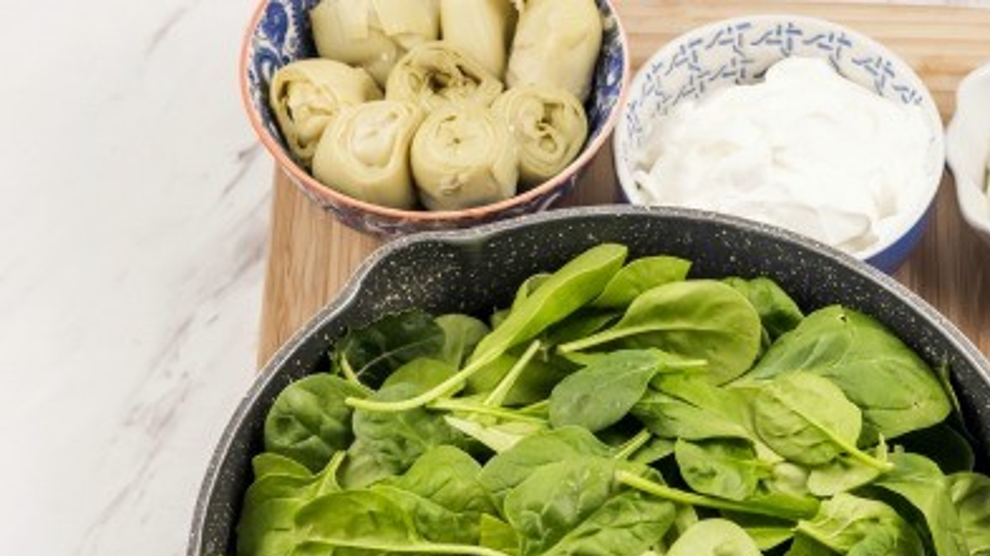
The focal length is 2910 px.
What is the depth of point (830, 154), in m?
1.028
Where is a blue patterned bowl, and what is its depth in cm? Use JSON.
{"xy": [749, 66], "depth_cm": 106.9}
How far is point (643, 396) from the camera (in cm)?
89.6
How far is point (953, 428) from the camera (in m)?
0.934
